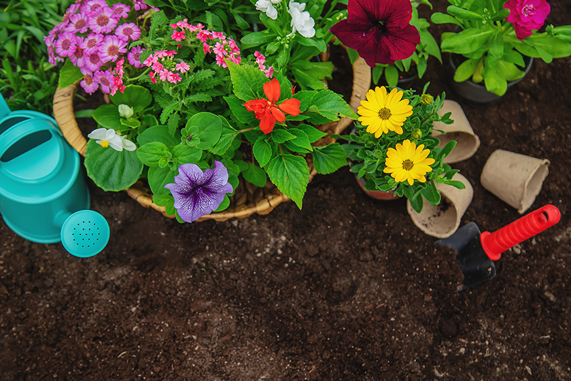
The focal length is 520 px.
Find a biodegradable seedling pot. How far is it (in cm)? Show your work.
Location: (514, 177)
Opposite edges: (482, 169), (541, 186)
Apparent span = sqrt((541 - 482)**2 + (186 - 169)**2) = 61 px
Actual span ~ 8.7 cm
Distance from the camera = focal length * actual span / apparent span = 520 * 8.7 / 61 = 74.2 cm
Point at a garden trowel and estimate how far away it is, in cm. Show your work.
Location: (494, 243)
Opposite edges: (456, 262), (558, 210)
Apparent span = sqrt((558 - 456)**2 + (262 - 210)**2) = 114 px
Actual span ~ 16.2 cm
Distance from the camera = focal length * actual span / apparent span = 520 * 16.2 / 114 = 73.9 cm
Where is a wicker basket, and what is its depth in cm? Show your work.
Location: (247, 190)
Opposite edges: (83, 155), (350, 122)
Apparent span = sqrt((350 - 83)**2 + (155 - 122)**2) = 269 px
Actual span ~ 34.4 cm
Distance from the camera = focal length * actual span / apparent span = 520 * 34.4 / 269 = 66.5 cm
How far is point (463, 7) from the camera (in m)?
0.659
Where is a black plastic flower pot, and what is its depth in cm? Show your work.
Location: (474, 88)
Opposite edges: (448, 84), (527, 74)
Apparent span = sqrt((527 - 448)**2 + (84 - 74)**2) = 80 px
Actual span ~ 11.9 cm
Distance from the camera = focal length * actual span / apparent span = 520 * 11.9 / 80 = 77.3 cm
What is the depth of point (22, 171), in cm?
64.4
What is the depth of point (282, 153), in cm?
57.8
